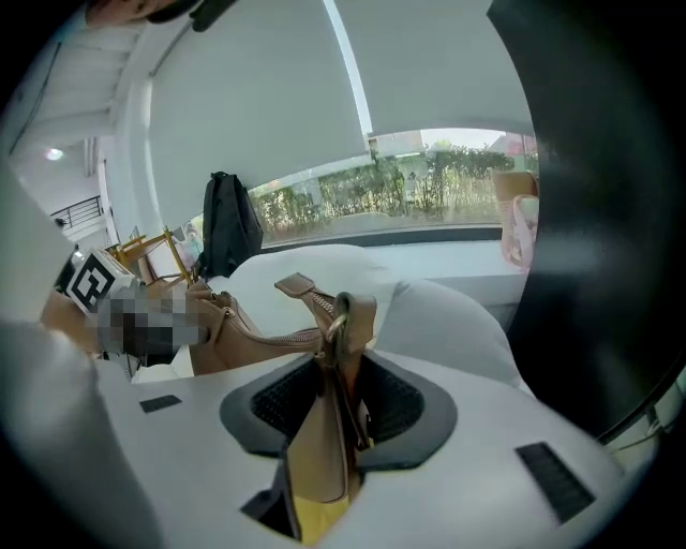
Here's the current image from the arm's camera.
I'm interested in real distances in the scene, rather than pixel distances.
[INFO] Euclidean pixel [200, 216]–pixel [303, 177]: 70.2 cm.
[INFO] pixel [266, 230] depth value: 89.3 cm.
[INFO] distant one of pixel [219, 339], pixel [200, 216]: Pixel [200, 216].
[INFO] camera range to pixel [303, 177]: 70.6 cm.
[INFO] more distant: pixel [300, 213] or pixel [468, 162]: Pixel [300, 213].
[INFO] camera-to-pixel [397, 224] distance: 71.1 cm.
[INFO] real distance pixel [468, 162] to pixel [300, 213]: 82.9 cm.
